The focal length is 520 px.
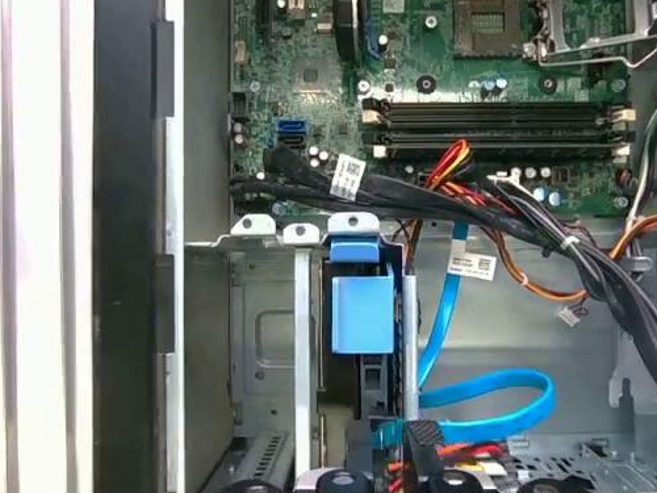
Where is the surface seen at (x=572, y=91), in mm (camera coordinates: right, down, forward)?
(150, -95, 311)

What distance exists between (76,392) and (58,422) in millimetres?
23

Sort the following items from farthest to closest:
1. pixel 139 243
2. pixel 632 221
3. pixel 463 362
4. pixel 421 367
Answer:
1. pixel 463 362
2. pixel 632 221
3. pixel 421 367
4. pixel 139 243

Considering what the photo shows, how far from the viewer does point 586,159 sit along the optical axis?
309 mm

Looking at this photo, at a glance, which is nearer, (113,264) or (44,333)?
(113,264)

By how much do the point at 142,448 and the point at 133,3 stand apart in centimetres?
13.9

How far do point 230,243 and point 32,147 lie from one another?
23.4 cm

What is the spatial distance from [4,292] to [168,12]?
26.2 cm

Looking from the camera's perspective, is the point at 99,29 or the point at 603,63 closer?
the point at 99,29

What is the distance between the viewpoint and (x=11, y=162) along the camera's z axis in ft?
1.152

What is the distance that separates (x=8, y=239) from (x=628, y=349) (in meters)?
0.382

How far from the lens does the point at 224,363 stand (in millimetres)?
315

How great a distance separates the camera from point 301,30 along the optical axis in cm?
32.2

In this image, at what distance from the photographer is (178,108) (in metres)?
0.172

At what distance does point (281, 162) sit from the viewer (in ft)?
0.881

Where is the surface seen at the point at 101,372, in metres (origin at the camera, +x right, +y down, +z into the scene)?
(-0.070, 0.039, 0.165)

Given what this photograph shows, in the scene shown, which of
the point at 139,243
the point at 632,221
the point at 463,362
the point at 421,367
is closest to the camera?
the point at 139,243

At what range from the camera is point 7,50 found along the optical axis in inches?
13.86

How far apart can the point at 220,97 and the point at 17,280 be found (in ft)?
0.604

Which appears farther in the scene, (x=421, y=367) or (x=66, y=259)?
(x=66, y=259)

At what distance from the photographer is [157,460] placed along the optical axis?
0.167 metres

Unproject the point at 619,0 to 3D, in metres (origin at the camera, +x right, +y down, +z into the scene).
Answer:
(0.180, -0.152, 0.309)

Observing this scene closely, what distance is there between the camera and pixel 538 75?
12.29 inches
